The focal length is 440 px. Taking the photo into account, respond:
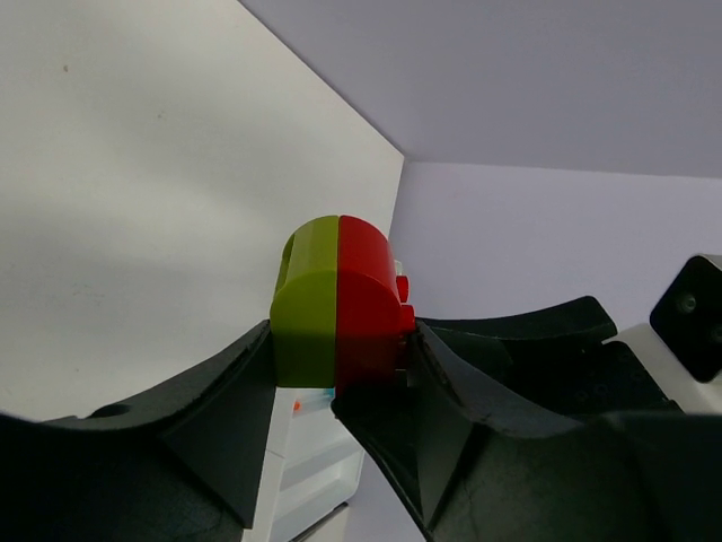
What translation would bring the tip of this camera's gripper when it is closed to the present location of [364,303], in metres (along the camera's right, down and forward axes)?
(0.007, -0.009, -0.026)

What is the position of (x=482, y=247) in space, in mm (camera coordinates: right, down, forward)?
(225, -48, 810)

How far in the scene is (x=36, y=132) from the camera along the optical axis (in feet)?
1.022

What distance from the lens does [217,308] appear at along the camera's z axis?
0.493 meters

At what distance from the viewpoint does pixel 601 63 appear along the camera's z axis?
437 millimetres

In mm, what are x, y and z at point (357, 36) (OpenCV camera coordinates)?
(-3, -257, 476)

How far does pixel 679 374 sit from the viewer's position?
180mm

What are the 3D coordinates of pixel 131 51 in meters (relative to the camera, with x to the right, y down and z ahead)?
(-0.188, -0.183, 0.360)

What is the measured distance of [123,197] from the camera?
376 millimetres

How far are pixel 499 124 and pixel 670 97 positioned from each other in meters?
0.211

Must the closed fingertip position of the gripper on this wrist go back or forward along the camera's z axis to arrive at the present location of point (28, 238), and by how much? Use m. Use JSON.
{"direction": "forward", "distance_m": 0.169}

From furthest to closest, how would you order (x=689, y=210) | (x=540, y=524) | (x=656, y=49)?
(x=689, y=210) → (x=656, y=49) → (x=540, y=524)

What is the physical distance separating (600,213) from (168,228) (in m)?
0.659

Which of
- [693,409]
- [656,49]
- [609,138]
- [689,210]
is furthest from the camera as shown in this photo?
[689,210]

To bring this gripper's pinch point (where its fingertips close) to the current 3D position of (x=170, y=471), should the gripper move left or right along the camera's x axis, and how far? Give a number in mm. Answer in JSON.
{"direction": "left", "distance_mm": 21}

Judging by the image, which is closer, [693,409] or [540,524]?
[540,524]

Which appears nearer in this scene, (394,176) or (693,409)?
(693,409)

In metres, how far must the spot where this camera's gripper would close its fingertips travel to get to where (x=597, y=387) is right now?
0.112

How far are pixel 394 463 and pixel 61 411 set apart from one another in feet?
1.096

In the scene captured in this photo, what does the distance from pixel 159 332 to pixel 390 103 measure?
1.435ft

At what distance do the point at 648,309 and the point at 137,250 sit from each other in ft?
2.354

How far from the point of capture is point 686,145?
0.577 m

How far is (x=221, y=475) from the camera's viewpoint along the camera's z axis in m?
0.084

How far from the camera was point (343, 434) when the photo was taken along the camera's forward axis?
80.8 centimetres

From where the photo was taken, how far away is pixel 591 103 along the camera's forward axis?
519 millimetres

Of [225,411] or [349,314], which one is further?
[349,314]

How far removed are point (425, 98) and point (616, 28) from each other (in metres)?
0.254
